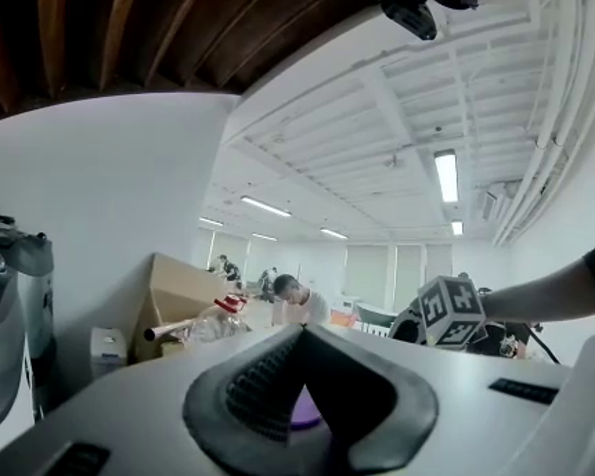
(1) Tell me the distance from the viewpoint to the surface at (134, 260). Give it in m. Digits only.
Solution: 1.088
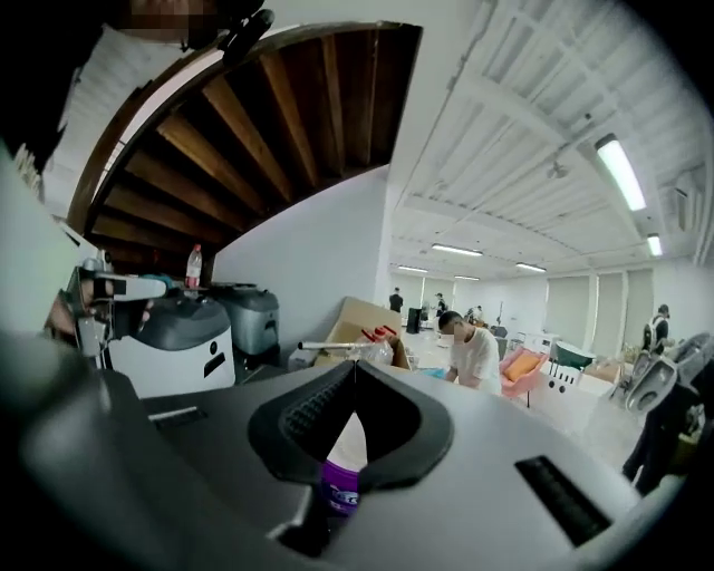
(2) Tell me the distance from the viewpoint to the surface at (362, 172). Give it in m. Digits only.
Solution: 1.462
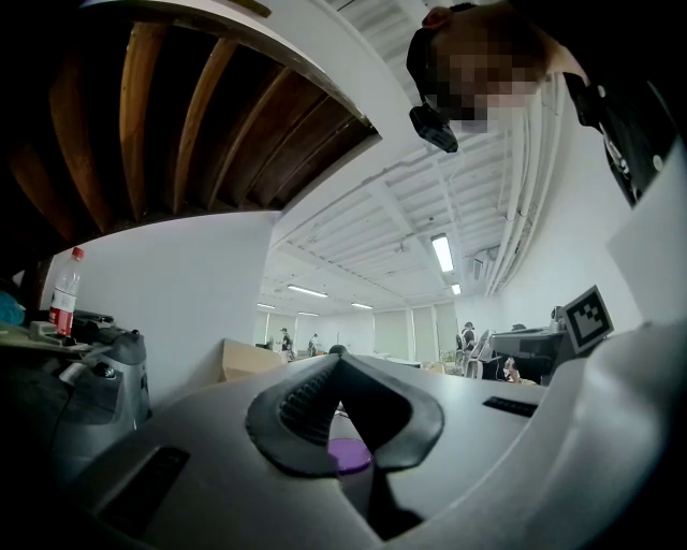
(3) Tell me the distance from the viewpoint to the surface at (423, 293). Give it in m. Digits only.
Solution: 4.570
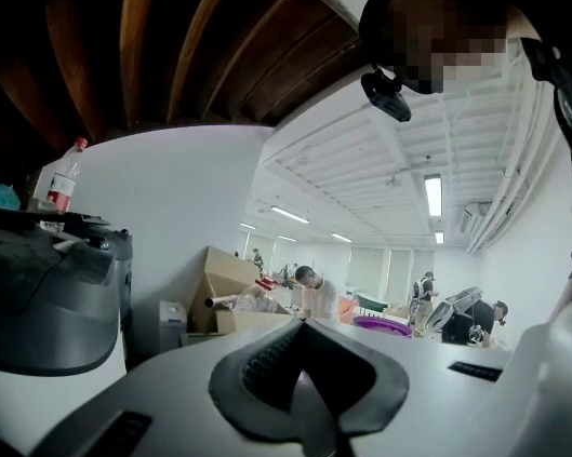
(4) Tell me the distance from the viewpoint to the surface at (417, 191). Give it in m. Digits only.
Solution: 1.875
